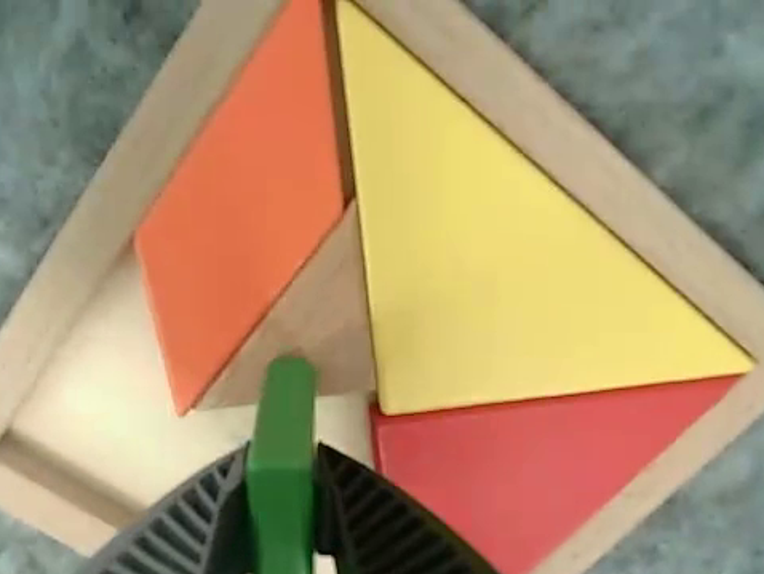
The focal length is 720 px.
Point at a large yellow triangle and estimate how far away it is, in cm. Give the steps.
Position in the image: (505, 296)
Opposite edges: (378, 372), (549, 180)
Size in the image = √((549 - 378)² + (372 - 180)²) = 257 px
Actual size ≈ 4.1 cm
Depth = focal length · actual size / size in the image = 720 · 4.1 / 257 = 11.5 cm
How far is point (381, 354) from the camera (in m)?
0.123
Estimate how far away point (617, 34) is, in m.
0.109
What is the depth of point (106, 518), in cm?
14.2
